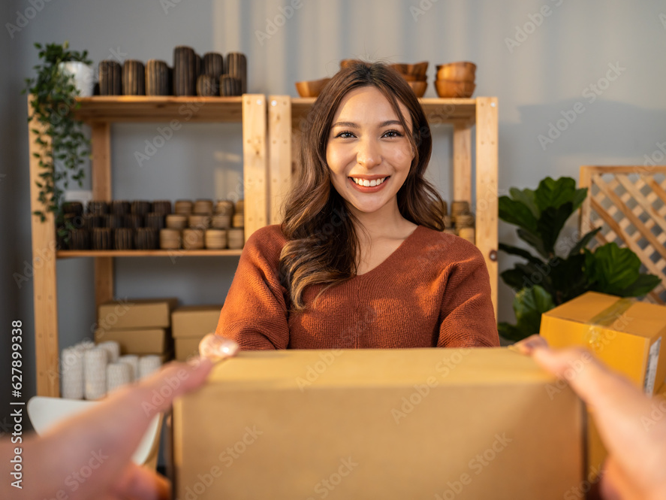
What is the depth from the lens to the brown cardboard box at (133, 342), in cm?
209.0
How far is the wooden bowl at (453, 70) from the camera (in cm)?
202.3
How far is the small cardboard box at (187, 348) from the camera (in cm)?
210.4
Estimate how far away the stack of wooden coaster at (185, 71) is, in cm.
197.8
